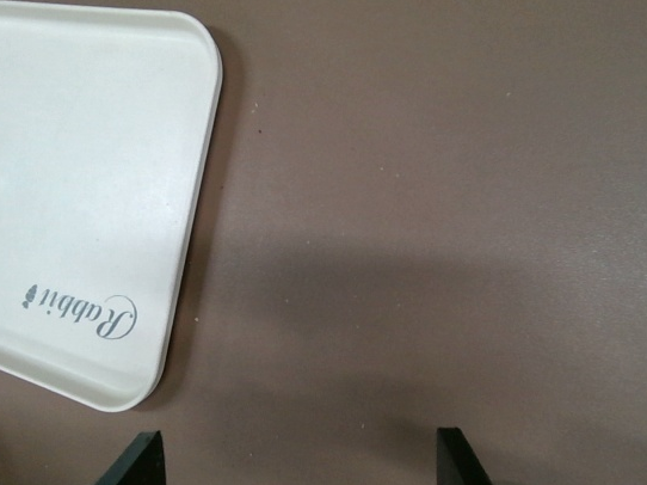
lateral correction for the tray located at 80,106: left
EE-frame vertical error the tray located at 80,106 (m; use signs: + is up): 0.144
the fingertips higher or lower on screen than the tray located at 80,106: lower
